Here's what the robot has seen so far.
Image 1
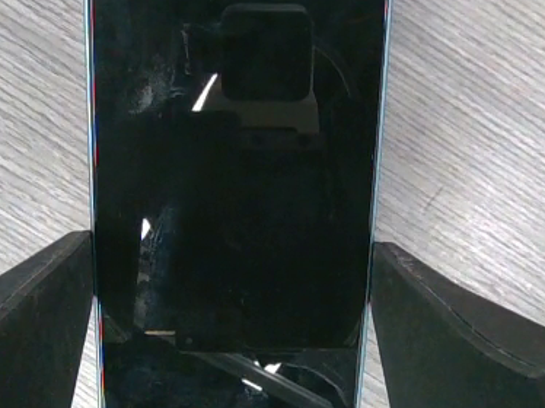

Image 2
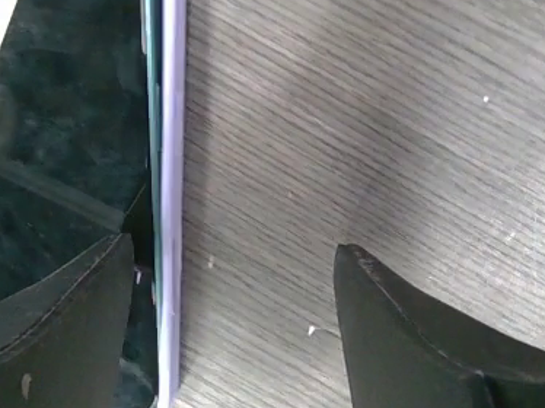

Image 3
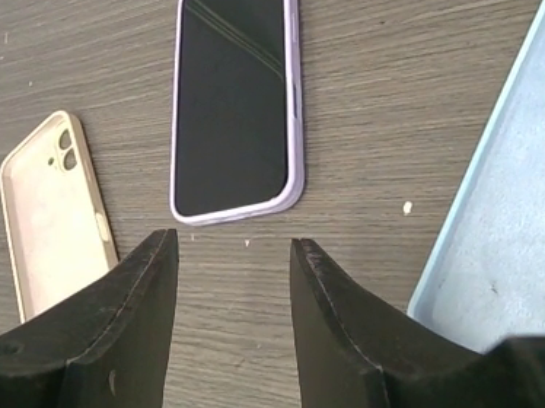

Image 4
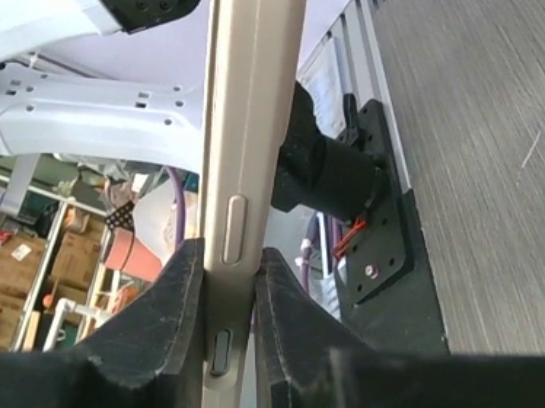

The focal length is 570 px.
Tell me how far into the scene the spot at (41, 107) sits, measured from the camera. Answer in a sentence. The spot at (41, 107) sits about 0.419 m away.
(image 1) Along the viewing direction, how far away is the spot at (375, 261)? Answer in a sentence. I'd estimate 0.145 m.
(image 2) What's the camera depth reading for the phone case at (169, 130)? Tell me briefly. About 0.145 m.
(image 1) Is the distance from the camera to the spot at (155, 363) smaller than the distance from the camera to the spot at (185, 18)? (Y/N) N
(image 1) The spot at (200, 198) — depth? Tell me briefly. Around 0.142 m.
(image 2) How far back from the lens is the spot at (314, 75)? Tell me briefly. Approximately 0.146 m.
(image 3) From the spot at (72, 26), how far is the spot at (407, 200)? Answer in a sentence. It's about 0.287 m.
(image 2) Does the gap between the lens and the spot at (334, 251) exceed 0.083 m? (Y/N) Y
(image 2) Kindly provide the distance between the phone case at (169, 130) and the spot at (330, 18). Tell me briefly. About 0.049 m.
